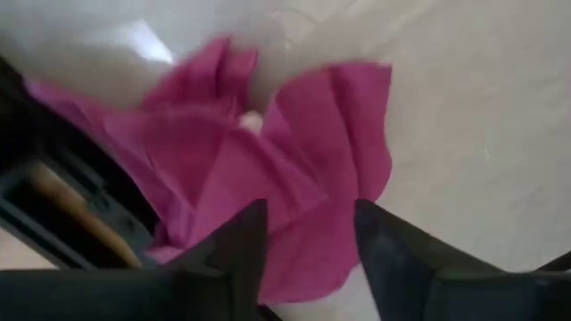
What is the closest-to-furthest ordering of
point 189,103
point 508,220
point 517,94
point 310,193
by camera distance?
point 310,193, point 189,103, point 517,94, point 508,220

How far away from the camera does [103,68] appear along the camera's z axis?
184 mm

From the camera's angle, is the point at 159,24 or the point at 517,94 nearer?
the point at 159,24

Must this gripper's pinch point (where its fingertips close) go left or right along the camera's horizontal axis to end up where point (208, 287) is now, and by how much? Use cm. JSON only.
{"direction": "left", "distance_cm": 2.3}

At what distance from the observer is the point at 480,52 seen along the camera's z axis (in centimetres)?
19.6

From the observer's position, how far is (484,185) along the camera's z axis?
0.790ft

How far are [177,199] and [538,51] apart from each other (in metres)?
0.261

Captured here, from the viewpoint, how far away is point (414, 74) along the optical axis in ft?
0.654

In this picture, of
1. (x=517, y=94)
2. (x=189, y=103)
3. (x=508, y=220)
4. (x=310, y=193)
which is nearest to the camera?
(x=310, y=193)

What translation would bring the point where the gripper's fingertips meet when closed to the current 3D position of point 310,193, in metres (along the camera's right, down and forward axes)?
(0.002, -0.003, 0.041)

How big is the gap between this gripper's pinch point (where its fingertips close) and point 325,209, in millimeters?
58

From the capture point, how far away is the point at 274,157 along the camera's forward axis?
147 millimetres

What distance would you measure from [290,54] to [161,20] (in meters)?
0.082

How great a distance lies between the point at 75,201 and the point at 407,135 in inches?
9.63

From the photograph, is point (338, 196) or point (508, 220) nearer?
point (338, 196)

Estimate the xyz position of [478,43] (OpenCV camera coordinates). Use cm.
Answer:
(13.0, -8.1, 19.4)

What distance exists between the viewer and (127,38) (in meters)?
0.178

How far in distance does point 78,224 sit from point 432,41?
10.99 inches

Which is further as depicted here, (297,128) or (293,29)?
(293,29)

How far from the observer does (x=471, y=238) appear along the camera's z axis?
0.264m

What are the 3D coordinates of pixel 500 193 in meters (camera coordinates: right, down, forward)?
(0.183, 0.026, 0.245)

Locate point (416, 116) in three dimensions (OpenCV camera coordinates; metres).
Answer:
(0.095, -0.034, 0.212)

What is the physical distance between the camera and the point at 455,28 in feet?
0.620

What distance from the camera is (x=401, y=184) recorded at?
23.4 centimetres

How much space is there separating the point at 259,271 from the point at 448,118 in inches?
7.56

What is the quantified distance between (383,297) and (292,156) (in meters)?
0.081

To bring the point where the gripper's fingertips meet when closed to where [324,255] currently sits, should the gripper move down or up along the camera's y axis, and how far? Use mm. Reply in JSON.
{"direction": "down", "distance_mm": 39}
